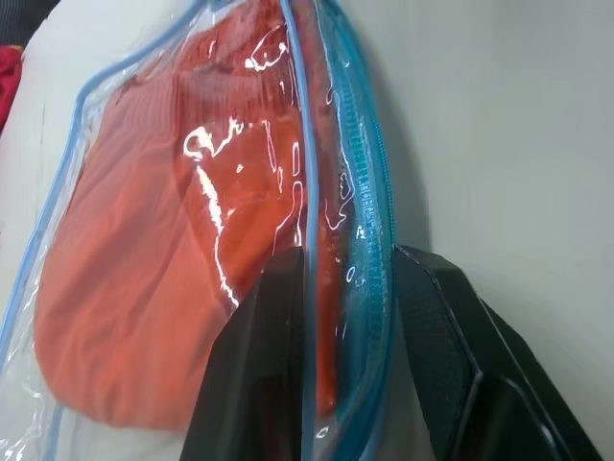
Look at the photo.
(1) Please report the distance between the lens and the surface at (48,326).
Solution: 15.3 cm from the camera.
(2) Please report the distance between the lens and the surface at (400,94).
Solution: 14.3 cm from the camera.
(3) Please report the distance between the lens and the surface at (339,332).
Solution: 9.7 cm from the camera.
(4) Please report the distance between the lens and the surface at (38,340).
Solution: 15.4 cm from the camera.
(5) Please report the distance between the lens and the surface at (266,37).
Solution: 14.6 cm from the camera.
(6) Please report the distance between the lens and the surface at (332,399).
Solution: 9.1 cm from the camera.
